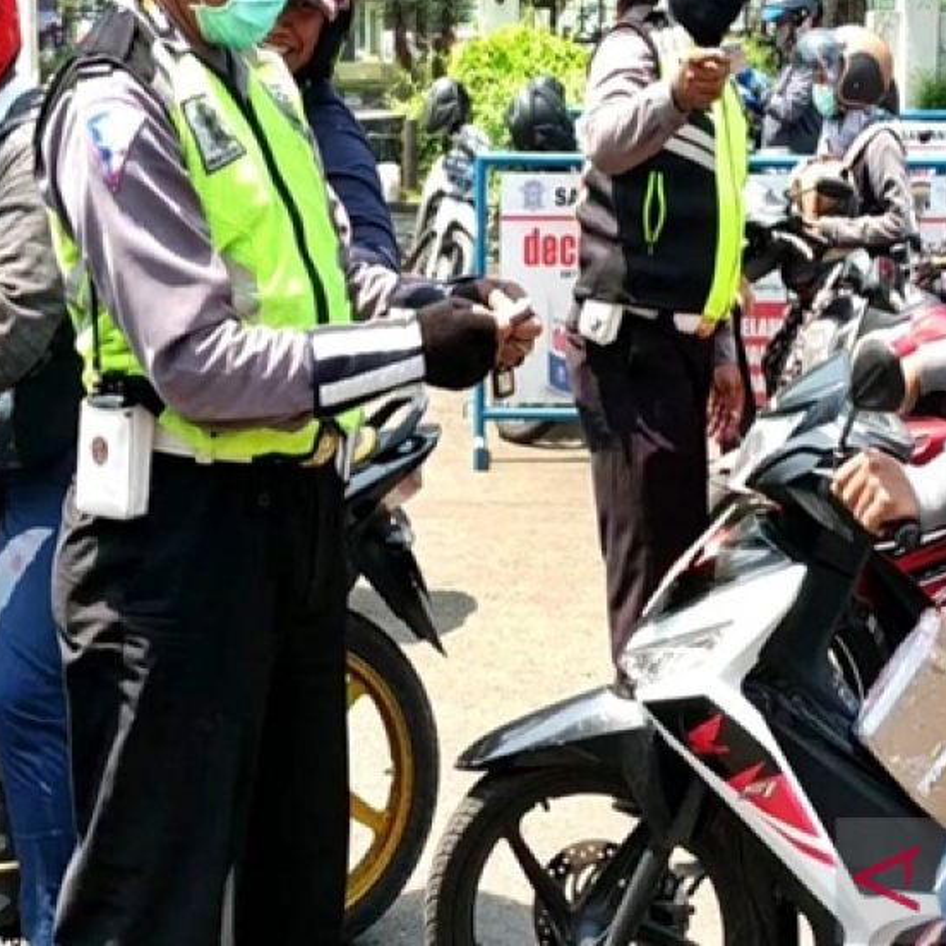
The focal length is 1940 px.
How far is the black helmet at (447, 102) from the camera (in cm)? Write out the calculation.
Edge pixels: (447, 75), (447, 136)
Real size ≈ 31.1 cm
Size in the image = 136 − 75 = 61 px
Distance from the camera = focal length × real size / size in the image = 1940 × 31.1 / 61 = 989.1 cm
